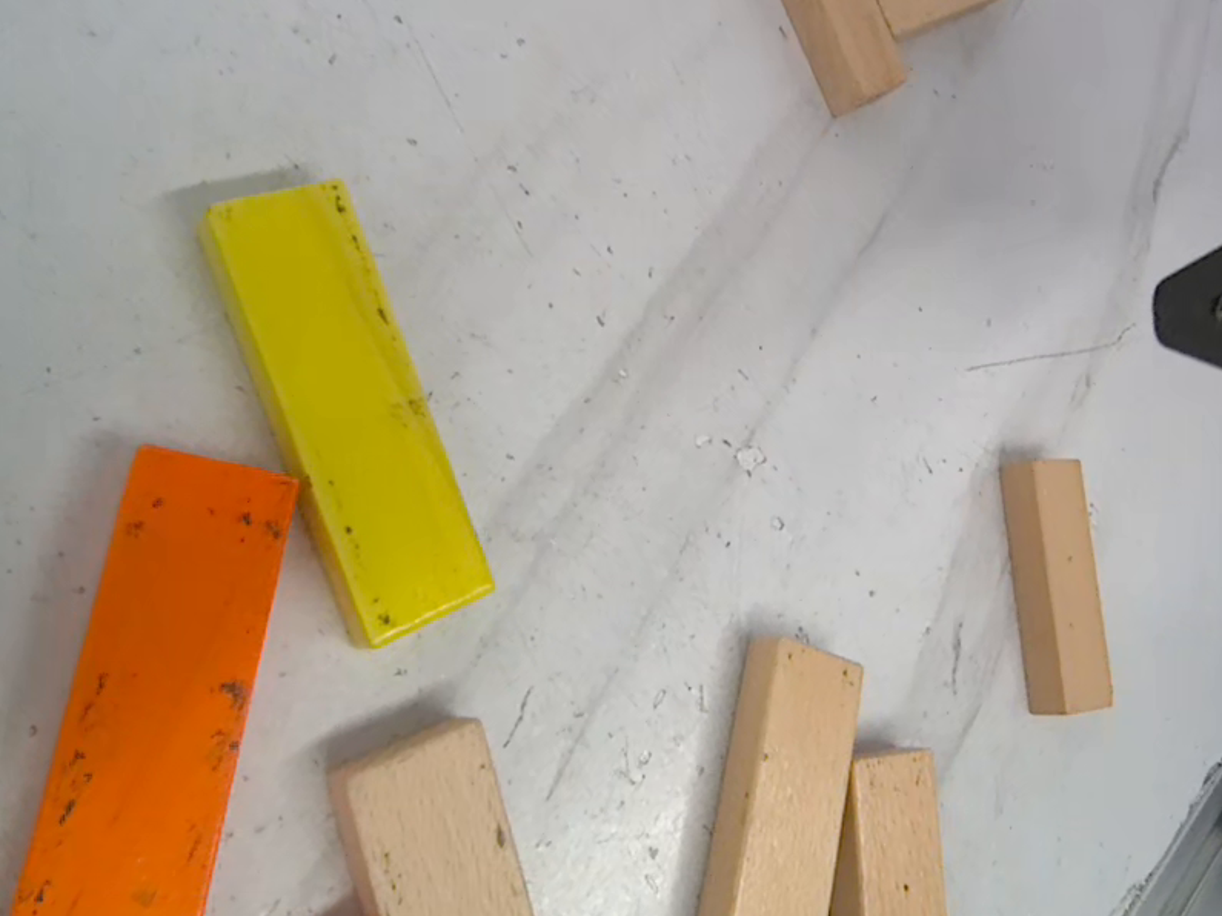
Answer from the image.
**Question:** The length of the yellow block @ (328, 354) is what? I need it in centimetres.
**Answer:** 8.8 centimeters

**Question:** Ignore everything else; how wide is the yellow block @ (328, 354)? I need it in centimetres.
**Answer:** 3.0 centimeters

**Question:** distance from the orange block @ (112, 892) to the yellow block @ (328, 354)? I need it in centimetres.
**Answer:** 9.7 centimeters

